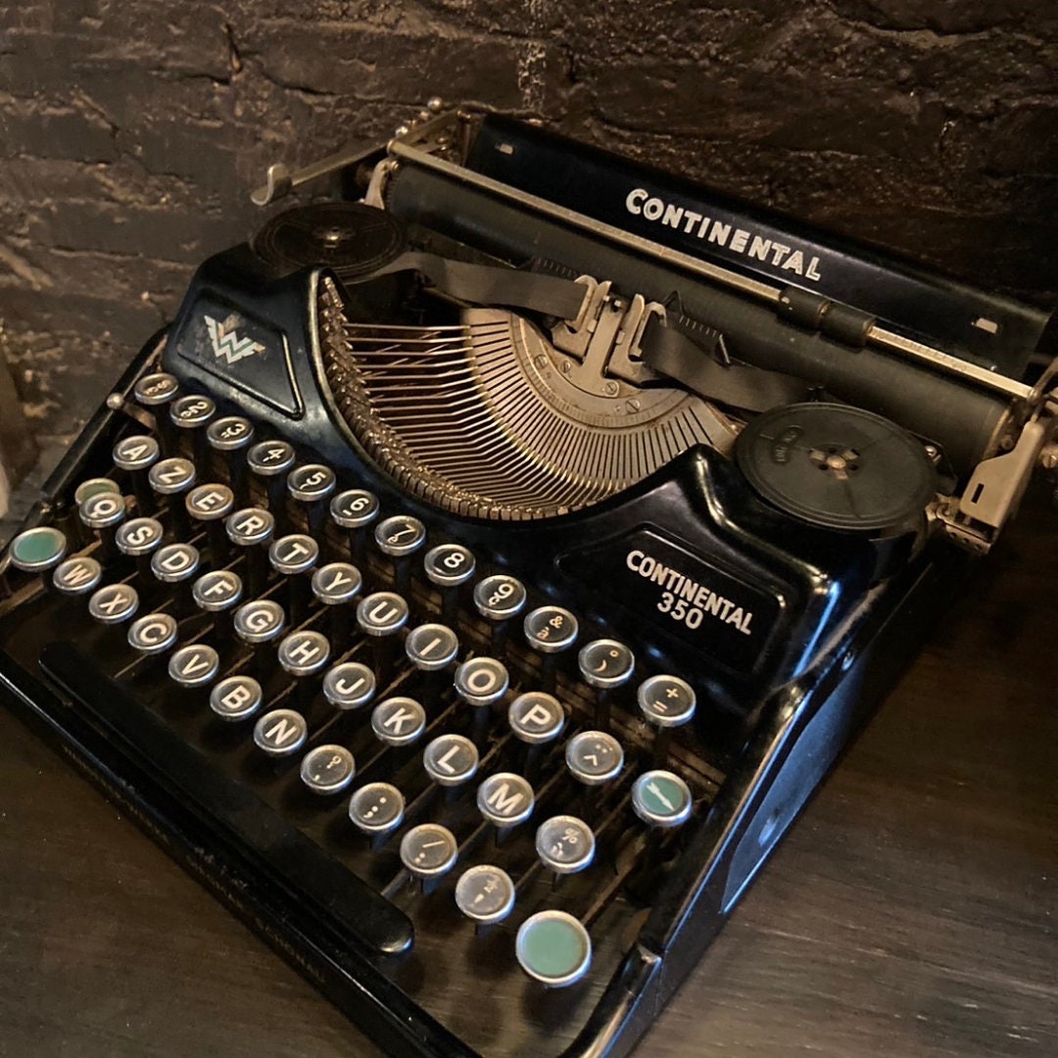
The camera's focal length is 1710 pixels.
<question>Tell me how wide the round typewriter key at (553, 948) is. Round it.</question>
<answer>2 cm</answer>
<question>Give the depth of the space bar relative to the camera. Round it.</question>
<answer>44 cm</answer>
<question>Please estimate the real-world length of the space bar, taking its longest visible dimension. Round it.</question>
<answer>12 cm</answer>
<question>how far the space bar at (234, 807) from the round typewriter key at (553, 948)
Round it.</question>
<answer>9 cm</answer>
